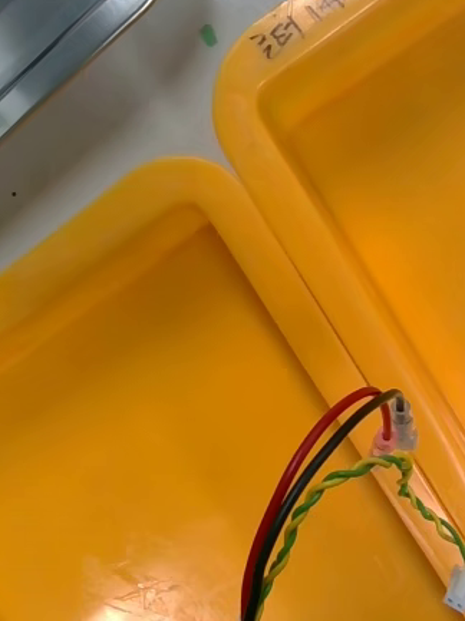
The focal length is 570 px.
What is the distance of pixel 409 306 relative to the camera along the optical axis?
0.245 meters

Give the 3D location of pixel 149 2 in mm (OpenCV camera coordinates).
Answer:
(-30, -112, 218)

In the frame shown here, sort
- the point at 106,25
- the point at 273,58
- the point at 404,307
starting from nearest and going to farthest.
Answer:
the point at 273,58, the point at 106,25, the point at 404,307

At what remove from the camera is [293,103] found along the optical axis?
22.5 cm

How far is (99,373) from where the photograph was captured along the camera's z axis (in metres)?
0.276

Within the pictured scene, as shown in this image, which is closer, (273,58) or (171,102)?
(273,58)

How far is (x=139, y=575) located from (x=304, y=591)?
0.087 metres

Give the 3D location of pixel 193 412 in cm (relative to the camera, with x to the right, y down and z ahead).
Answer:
(-1.9, 4.9, 27.1)

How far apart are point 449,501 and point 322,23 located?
15.9cm

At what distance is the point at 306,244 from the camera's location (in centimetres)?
18.4

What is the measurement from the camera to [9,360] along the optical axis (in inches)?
11.08

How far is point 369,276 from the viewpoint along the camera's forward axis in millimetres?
247

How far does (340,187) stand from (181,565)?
7.94 inches

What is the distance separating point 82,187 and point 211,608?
0.220 m

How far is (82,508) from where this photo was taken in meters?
0.288

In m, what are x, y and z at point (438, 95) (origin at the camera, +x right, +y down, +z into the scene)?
(0.083, -0.086, 0.233)

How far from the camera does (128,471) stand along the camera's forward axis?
281 millimetres

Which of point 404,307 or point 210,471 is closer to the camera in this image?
point 404,307

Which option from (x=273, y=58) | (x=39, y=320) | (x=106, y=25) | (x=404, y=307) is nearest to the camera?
(x=273, y=58)

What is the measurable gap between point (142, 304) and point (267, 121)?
11.1 cm

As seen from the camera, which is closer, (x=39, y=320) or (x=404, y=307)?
(x=404, y=307)

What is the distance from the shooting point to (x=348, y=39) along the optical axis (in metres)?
0.182

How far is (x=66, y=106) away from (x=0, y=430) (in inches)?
6.31
